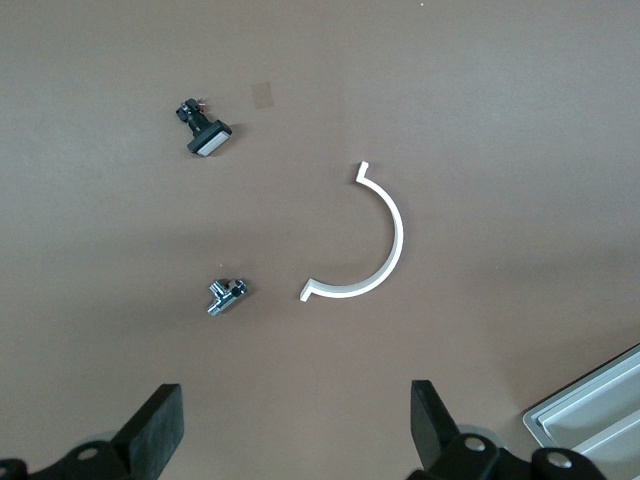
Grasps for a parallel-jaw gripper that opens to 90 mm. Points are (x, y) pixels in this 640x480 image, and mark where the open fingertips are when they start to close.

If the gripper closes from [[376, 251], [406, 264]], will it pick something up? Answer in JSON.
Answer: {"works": true}

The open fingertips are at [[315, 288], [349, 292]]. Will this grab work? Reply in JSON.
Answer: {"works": false, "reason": "too_narrow"}

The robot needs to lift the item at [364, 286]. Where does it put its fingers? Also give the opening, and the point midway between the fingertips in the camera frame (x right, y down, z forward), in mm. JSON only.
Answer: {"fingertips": [[379, 254], [401, 264]], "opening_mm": 32, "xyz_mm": [88, 19, 505]}

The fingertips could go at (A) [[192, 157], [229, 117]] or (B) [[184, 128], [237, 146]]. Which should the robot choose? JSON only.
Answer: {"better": "A", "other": "slips"}

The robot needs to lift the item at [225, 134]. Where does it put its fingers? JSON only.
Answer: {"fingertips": [[182, 144], [216, 112]]}

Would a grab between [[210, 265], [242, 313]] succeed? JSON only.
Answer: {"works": true}

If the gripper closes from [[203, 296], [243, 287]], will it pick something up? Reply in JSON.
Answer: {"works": false, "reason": "finger_hits_object"}

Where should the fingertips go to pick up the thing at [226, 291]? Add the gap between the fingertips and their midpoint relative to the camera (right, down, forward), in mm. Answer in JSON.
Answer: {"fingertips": [[209, 276], [237, 307]], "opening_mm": 56, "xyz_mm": [-133, 64, 518]}

